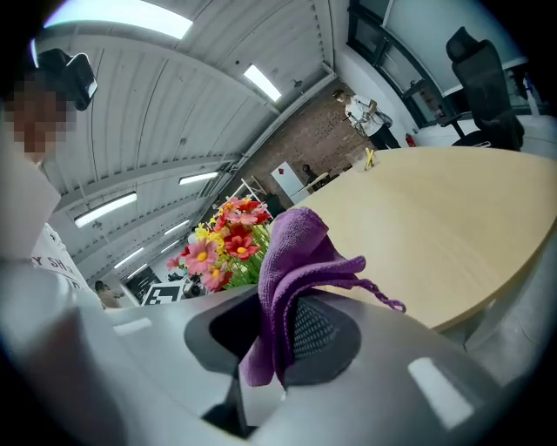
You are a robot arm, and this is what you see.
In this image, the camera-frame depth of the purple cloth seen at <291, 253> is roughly 0.080m.
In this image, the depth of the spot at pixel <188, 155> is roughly 2.618m.
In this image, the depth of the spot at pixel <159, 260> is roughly 4.844m.
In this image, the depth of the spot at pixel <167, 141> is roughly 1.813m.
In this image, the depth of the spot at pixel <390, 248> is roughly 0.163m.
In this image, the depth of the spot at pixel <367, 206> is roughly 0.309m.
